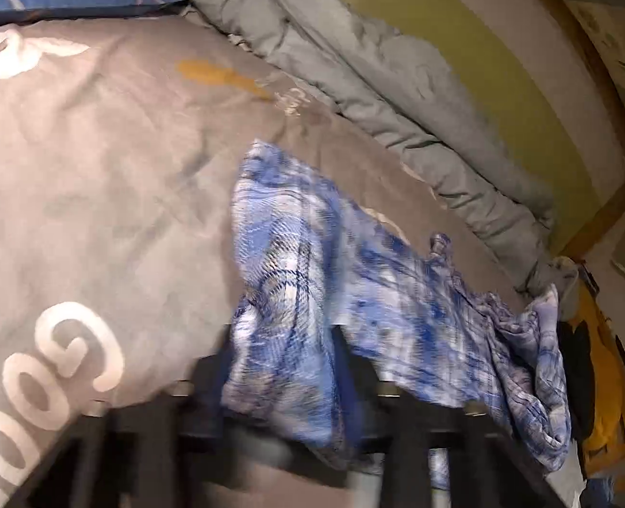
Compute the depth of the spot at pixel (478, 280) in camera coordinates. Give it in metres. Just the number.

0.473

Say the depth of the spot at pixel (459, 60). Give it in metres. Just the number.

0.681

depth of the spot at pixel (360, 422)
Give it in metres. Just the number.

0.068

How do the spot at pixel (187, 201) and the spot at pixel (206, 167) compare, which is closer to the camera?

spot at pixel (187, 201)

